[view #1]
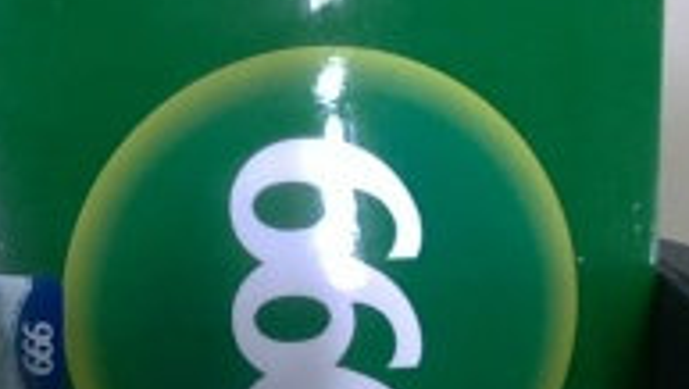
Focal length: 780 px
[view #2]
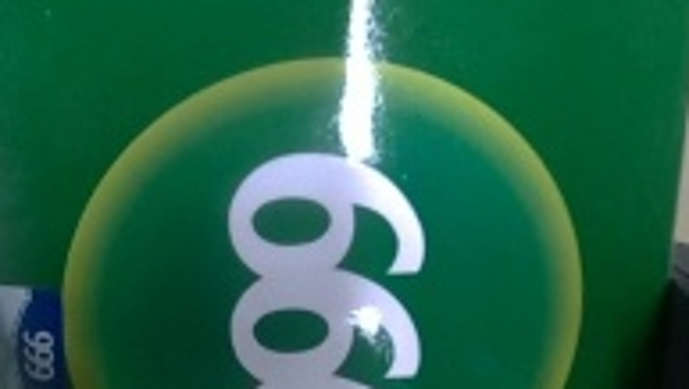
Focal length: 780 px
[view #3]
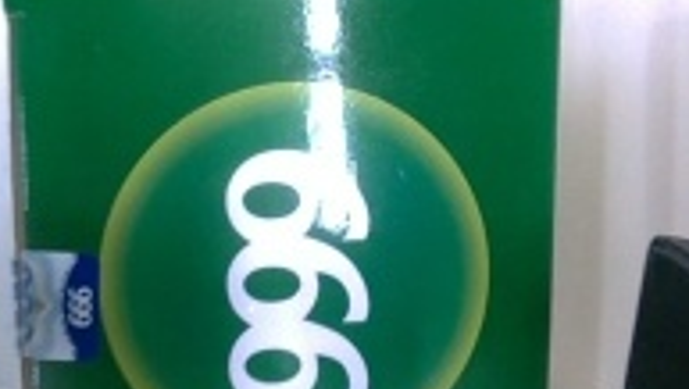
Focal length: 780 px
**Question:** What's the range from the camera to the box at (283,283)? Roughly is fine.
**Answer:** 10 centimetres.

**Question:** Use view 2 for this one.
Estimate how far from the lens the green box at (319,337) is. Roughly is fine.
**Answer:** 8 centimetres.

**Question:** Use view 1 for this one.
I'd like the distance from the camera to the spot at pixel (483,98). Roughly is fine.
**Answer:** 8 centimetres.

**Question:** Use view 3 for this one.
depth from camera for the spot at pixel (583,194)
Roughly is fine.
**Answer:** 20 centimetres.

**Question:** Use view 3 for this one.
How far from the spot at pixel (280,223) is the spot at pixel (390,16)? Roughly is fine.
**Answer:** 3 centimetres.

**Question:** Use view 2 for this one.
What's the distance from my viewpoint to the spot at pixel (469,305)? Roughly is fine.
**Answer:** 8 centimetres.

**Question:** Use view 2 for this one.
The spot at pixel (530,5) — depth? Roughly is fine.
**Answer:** 8 centimetres.

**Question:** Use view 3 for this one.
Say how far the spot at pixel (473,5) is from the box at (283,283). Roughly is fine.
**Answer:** 4 centimetres.

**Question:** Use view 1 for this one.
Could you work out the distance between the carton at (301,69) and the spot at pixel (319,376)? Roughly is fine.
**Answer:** 3 centimetres.

